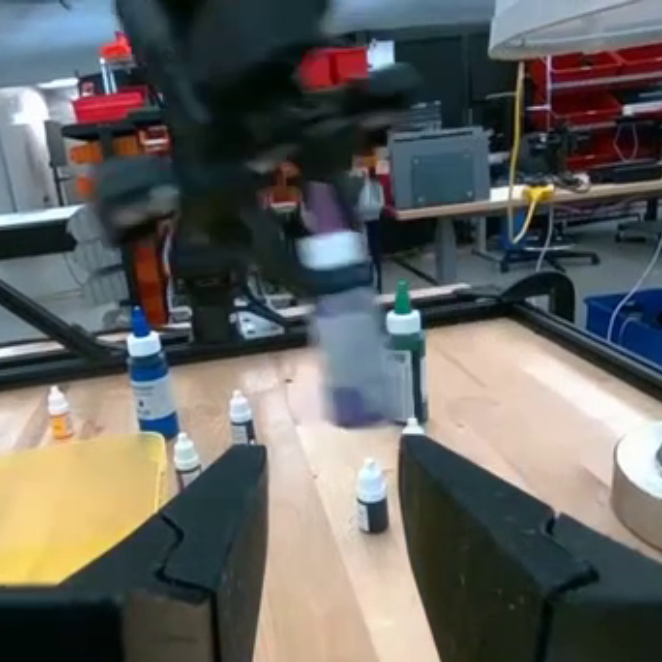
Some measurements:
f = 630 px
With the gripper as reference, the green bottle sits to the right.
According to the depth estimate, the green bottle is 50.9 centimetres from the camera.
